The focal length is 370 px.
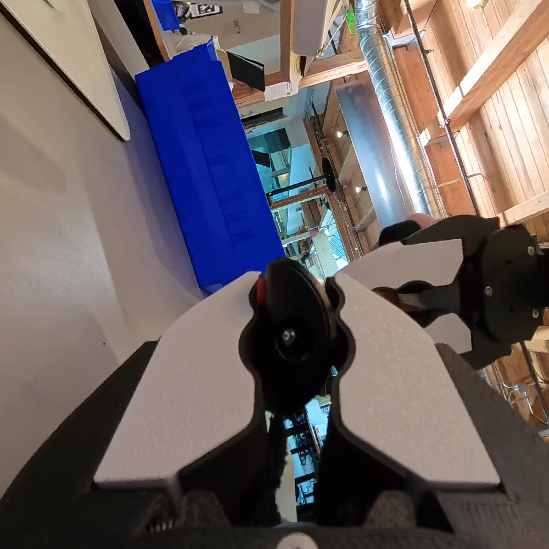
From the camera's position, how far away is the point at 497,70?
3.164m

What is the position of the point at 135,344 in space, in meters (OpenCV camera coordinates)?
(-0.072, 0.039, 0.198)

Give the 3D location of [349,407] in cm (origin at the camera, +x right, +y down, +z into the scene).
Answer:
(1.6, 2.8, 7.2)

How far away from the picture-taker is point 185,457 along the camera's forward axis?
64 millimetres

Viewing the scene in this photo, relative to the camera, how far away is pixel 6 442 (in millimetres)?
97

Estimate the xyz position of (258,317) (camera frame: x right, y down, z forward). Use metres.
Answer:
(-0.004, 0.013, 0.102)

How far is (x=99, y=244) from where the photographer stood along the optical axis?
200 mm

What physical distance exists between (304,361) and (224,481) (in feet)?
0.121

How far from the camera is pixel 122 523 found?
0.180 feet

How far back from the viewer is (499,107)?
3577 millimetres

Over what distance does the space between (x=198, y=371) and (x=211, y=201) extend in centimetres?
36.5

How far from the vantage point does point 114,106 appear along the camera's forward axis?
1.036ft

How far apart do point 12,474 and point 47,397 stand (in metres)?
0.026

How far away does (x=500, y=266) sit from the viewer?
21.8 centimetres

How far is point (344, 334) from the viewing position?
95mm
